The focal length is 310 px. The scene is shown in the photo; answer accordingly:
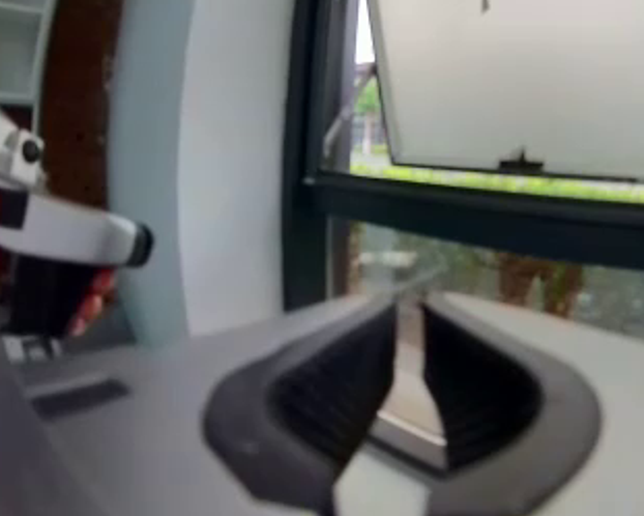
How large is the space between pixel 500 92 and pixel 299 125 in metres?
0.502

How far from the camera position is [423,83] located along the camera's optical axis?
717mm

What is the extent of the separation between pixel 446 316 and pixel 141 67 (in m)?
0.881

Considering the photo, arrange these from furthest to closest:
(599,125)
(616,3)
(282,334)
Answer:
(599,125) > (616,3) > (282,334)

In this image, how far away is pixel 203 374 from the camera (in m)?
0.062

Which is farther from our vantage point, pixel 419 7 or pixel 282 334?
pixel 419 7

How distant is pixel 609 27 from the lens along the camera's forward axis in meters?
0.332

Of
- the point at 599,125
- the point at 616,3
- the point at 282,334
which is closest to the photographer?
the point at 282,334

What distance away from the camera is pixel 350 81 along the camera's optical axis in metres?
0.760

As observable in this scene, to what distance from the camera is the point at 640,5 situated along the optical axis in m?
0.258

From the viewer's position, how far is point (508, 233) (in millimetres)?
437

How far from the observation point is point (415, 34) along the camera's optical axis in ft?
2.123

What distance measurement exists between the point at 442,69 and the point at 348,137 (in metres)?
0.329

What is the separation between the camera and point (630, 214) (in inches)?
11.66

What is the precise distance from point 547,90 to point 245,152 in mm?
707

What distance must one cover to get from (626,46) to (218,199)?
3.042 ft

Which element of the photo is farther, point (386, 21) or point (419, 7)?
point (386, 21)

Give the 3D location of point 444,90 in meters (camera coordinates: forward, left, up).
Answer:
(0.685, -0.311, 0.428)

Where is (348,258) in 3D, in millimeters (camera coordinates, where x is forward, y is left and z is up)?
(959, -79, -1)

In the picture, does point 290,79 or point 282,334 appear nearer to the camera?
point 282,334

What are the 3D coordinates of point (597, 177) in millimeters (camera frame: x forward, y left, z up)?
(507, -601, 135)

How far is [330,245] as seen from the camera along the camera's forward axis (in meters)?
0.875

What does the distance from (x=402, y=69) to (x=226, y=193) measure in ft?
1.876
